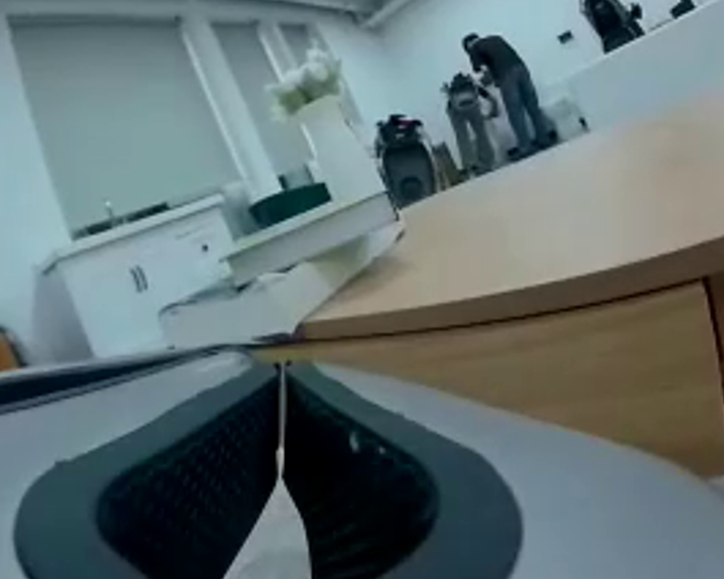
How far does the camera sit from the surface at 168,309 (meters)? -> roughly 0.392 meters
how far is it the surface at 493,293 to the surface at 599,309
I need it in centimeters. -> roughly 5.6 centimeters
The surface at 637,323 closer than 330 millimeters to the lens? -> yes
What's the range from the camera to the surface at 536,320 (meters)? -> roughly 0.222 meters
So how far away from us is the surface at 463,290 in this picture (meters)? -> roughly 0.255 meters
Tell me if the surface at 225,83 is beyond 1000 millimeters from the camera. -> yes
